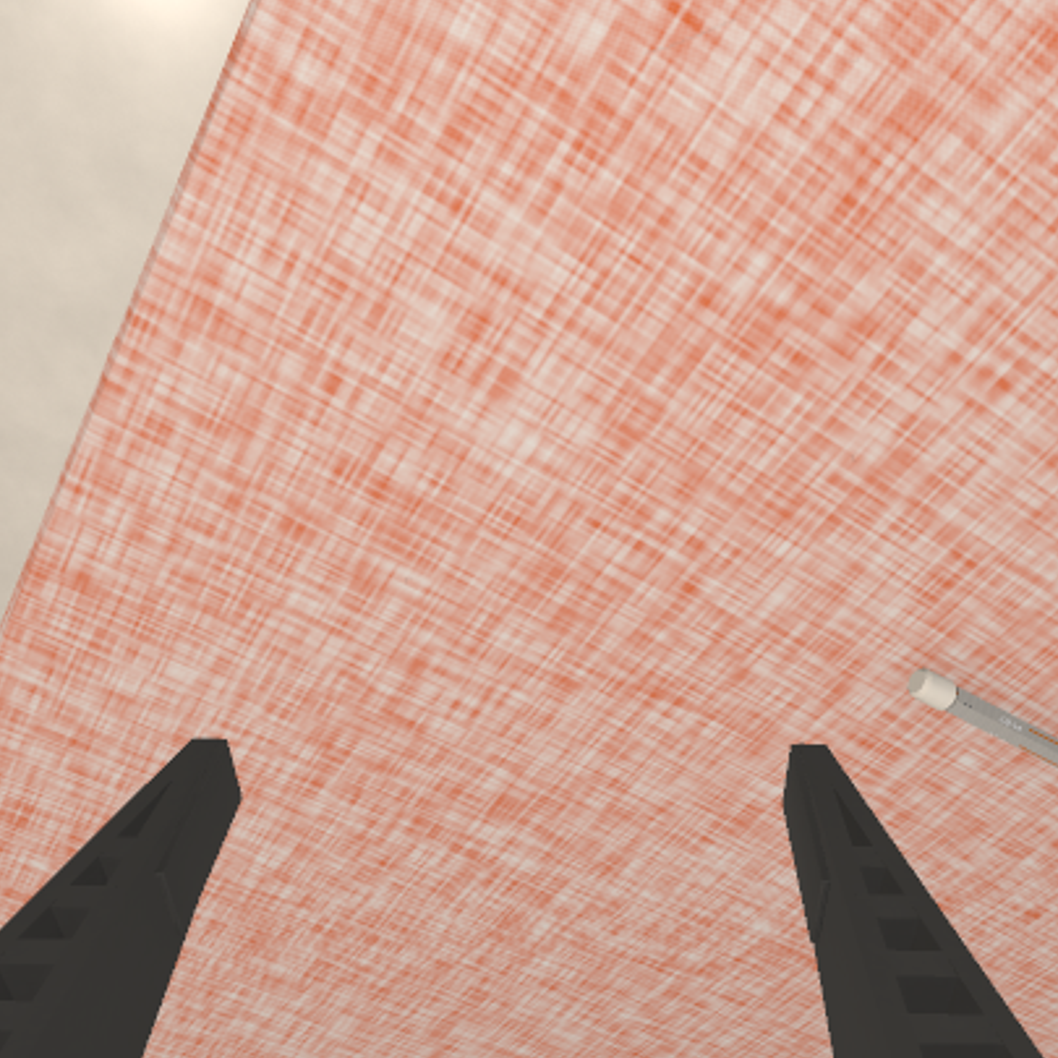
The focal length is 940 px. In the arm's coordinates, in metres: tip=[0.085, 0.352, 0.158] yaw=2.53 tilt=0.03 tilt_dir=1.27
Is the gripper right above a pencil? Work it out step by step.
Pencil: pixel (1041, 745)
Going straight down, the gripper lands at: (548, 393)
Gap right in the picture ≈ 0.117 m
Gap up in the picture ≈ -0.090 m
Picture right, in the arm's axes = (cos(yaw), sin(yaw)) = (cos(2.53), sin(2.53)) = (-0.819, 0.574)
Picture up, in the arm's axes = (-sin(yaw), cos(yaw)) = (-0.574, -0.819)
Move = gap right × picture right + gap up × picture up = 0.117 × (-0.819, 0.574) + (-0.090) × (-0.574, -0.819) = (-0.044, 0.141) m
Goal = tip + move = (0.085, 0.352) + (-0.044, 0.141) = (0.041, 0.493) m
Distance to move = √((-0.044)² + 0.141²) = 0.148 m
Lined up (within 0.02 m)? 0.148 ≥ 0.02, so no
